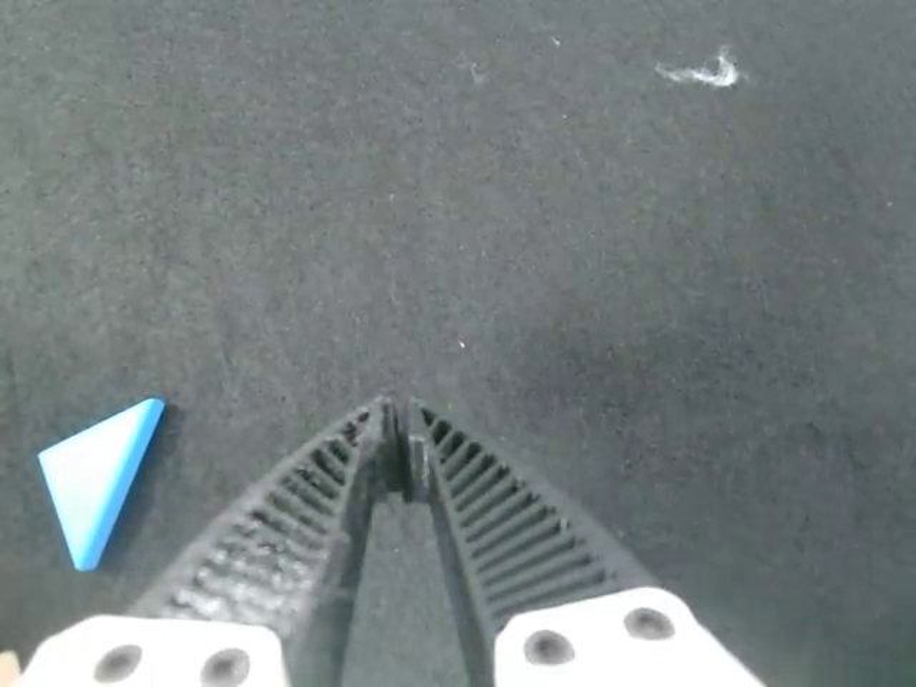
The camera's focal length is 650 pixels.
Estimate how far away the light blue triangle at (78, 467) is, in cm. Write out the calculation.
Real span ~ 2.6 cm
Endpoints: (41, 451), (129, 489)
Span in the image = sqrt((129 - 41)**2 + (489 - 451)**2) = 96 px
Distance = focal length * real span / span in the image = 650 * 2.6 / 96 = 17.6 cm
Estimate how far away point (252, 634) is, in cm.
7.4
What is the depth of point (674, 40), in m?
0.195
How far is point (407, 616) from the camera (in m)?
0.169
